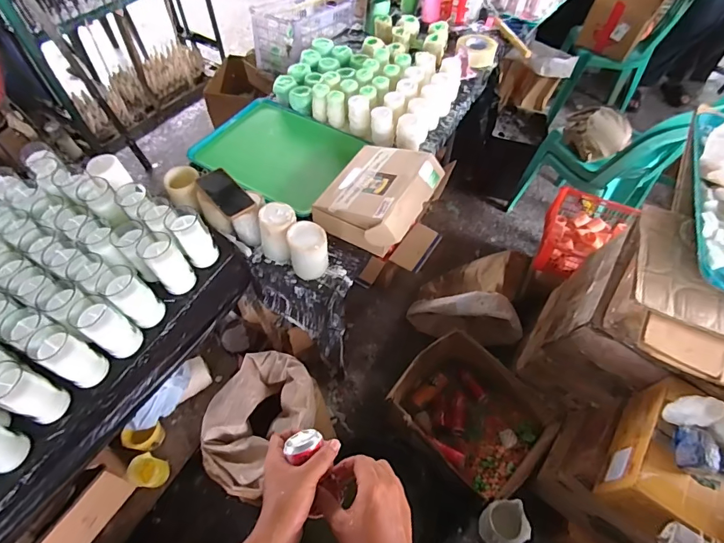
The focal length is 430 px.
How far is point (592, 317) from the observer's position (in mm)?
948

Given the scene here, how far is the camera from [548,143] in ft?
5.446

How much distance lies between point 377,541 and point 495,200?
1.711 meters

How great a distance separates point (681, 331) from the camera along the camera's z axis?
68.4cm

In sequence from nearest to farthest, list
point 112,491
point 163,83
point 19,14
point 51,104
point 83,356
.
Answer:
point 83,356
point 112,491
point 19,14
point 51,104
point 163,83

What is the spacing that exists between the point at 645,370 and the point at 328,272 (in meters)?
0.722

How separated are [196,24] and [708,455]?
287.3 cm

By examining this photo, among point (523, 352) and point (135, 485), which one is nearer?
point (135, 485)

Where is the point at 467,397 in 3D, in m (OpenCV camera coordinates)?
(0.352, 0.419, 1.419)

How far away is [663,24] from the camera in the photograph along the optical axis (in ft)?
6.320

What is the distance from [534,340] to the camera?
4.279 ft

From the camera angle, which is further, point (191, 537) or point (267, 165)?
point (191, 537)

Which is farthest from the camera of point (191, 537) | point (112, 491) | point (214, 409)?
point (191, 537)

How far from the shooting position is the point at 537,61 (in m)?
1.913

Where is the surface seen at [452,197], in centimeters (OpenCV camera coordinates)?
(41.9, -34.3, 197.0)

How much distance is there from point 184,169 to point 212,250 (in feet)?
0.753

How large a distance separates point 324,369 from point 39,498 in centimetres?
89.0

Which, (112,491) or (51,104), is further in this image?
(51,104)

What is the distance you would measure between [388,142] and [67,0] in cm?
170.1

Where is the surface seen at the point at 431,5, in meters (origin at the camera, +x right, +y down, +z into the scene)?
(0.253, -0.966, 1.548)

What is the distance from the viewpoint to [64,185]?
913mm

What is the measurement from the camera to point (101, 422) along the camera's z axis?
825mm

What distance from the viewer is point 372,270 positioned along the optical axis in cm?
154.0
